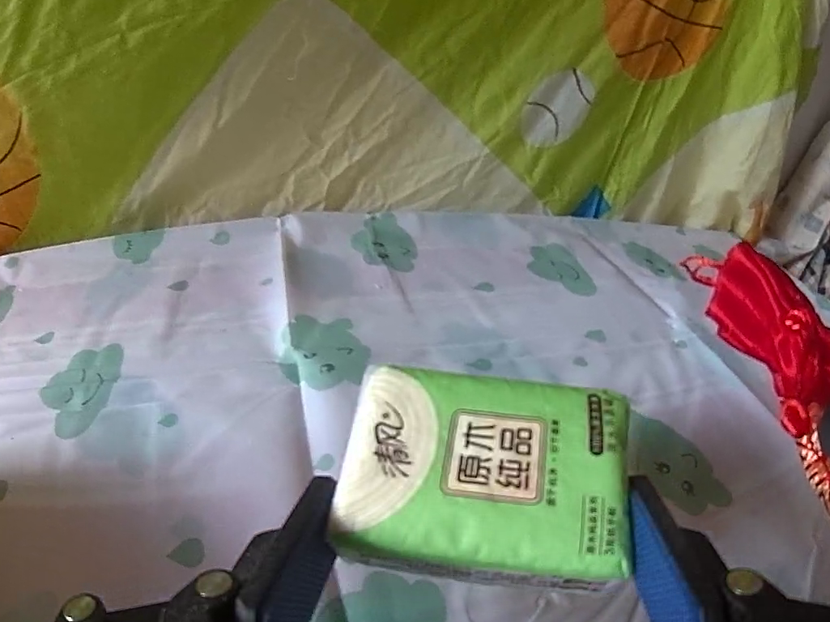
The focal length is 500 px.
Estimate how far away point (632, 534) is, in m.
0.102
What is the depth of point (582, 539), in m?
0.099
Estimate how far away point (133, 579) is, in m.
0.123
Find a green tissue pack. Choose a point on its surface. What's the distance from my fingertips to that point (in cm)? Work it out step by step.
Where the fingertips would meet: at (477, 487), depth ≈ 13.1 cm
Green tissue pack: at (463, 475), depth ≈ 10.7 cm
Forward = object depth - fingertip depth = 10.7 - 13.1 = -2.4 cm
Right of the fingertips ≈ -0.3 cm
Down from the fingertips ≈ -0.9 cm
Total distance = √(forward² + right² + down²) = √((-2.4)² + (-0.3)² + (-0.9)²) = 2.6 cm
